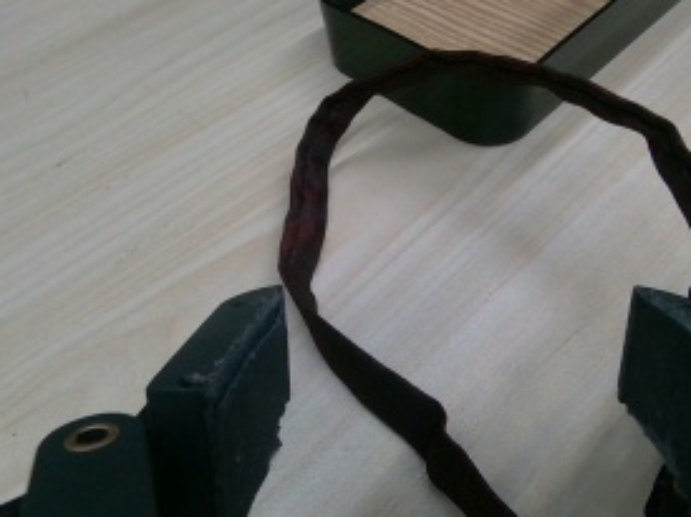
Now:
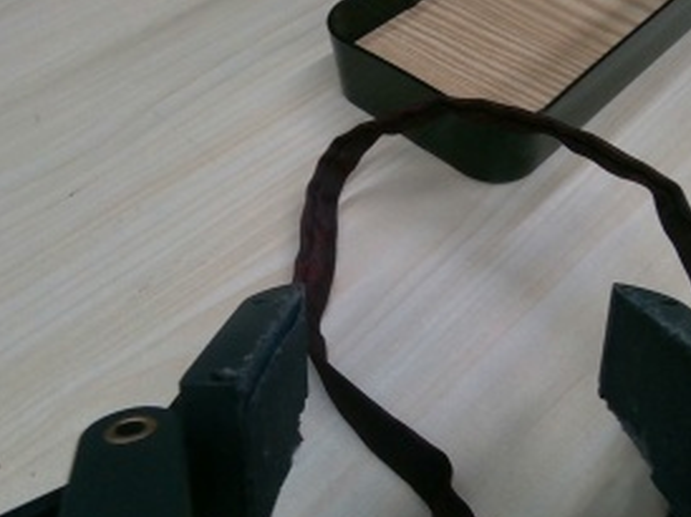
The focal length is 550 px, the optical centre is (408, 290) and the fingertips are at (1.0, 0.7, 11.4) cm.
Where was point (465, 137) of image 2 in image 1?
[458, 102]
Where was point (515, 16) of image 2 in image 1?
out of view
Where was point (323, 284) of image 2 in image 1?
[314, 243]
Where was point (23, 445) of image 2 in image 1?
[5, 406]
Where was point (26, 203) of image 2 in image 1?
[13, 173]
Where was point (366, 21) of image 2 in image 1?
out of view
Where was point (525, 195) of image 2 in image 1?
[519, 157]
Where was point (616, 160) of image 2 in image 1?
[613, 105]
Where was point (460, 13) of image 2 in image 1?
out of view
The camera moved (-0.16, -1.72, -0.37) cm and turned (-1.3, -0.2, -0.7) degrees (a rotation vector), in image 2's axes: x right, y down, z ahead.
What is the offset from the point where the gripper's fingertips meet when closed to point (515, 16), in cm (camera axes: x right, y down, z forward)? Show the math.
Match in image 1: out of view, so can't triangulate
Depth by eye ≈ 24.0 cm
Right of the camera = (x - centre x) · depth / focal length = (515 - 408) · 24.0 / 550 = 4.7 cm
Down from the camera = (y - centre y) · depth / focal length = (16 - 290) · 24.0 / 550 = -12.0 cm
From the fingertips = (right, down, depth) - fingertips = (4.7, -12.0, 24.0) - (1.0, 0.7, 11.4) = (3.7, -12.7, 12.6) cm
Between the fingers? no
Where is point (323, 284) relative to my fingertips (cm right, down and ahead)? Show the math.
Match in image 1: (314, 243)
Lens distortion: small
With the camera's turn undone = (314, 243) rotated by (1.3, 0.2, 0.7) degrees = (316, 229)
Parallax in y = 229 - 284 = -55 px
Pixels from centre = 229 - 290 = -61 px
Depth = (focal length · move down - pixels from centre · move ahead) / parallax = (550 · (-1.72) - (-61) · (-0.37)) / (-55) = (-946 - 22.57) / (-55) = -968.57 / (-55) = 17.6 cm
Right of the camera = (x - centre x) · depth / focal length = (323 - 408) · 17.6 / 550 = -2.7 cm
Down from the camera = (y - centre y) · depth / focal length = (284 - 290) · 17.6 / 550 = -0.2 cm
From the fingertips = (right, down, depth) - fingertips = (-2.7, -0.2, 17.6) - (1.0, 0.7, 11.4) = (-3.7, -0.9, 6.2) cm
Between the fingers? no
